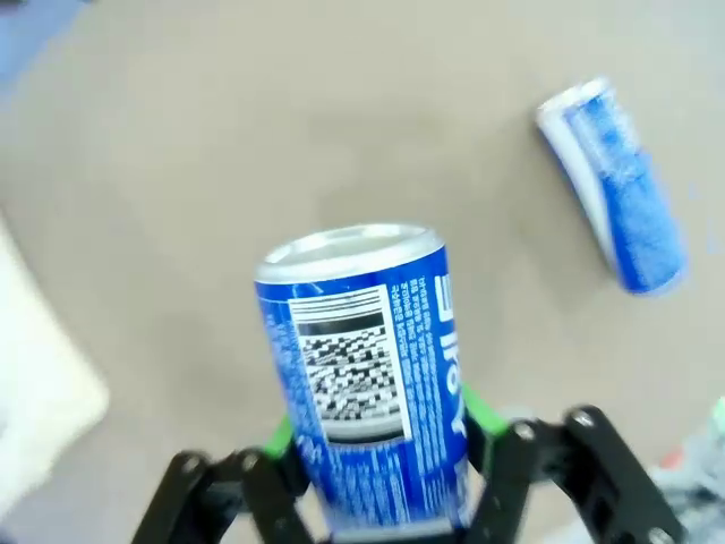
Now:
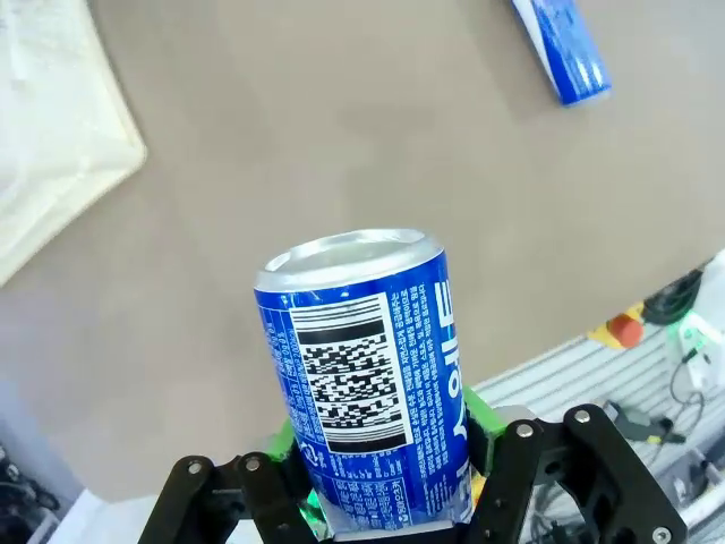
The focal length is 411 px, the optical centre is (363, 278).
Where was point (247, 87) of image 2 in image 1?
[201, 319]
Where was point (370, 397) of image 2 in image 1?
moved
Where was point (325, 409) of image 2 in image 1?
moved
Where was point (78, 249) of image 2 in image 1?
[66, 480]
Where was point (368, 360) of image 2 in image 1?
moved
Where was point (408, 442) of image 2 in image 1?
moved
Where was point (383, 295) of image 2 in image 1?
moved
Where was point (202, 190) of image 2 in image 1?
[181, 438]
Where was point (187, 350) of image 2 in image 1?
out of view
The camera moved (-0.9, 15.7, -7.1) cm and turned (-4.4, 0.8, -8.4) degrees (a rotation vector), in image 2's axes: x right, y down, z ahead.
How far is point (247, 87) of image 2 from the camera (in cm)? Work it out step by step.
In image 1: (201, 319)
Lens distortion: too large to triangulate
Depth ≈ 32.2 cm
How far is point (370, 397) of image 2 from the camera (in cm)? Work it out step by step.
In image 1: it moved, so can't triangulate
Depth ≈ 9.9 cm
